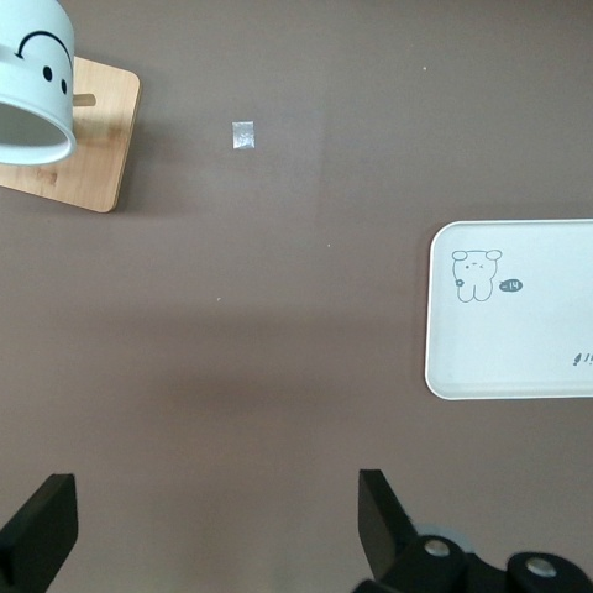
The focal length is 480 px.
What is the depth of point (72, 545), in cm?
14.5
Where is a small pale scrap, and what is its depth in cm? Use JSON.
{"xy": [242, 129], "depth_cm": 54.6}
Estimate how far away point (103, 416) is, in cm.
60.5
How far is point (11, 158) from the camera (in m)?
0.350
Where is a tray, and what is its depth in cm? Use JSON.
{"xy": [536, 311], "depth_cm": 57.7}
